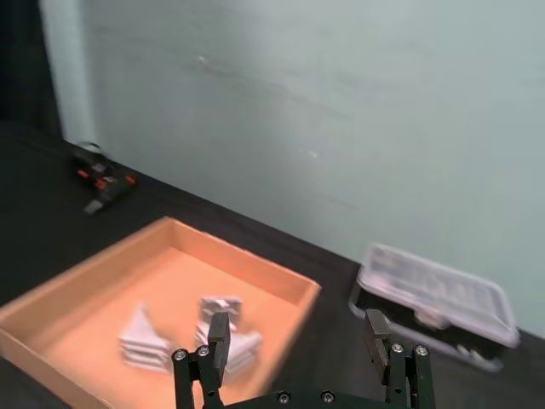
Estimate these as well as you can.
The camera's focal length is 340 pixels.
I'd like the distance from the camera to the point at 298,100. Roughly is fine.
70 centimetres
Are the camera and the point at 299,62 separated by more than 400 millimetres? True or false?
true
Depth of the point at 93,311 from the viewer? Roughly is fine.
32 centimetres
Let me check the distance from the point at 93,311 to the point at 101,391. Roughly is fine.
9 centimetres
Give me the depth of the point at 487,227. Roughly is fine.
62 centimetres
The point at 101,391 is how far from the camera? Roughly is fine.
26 centimetres
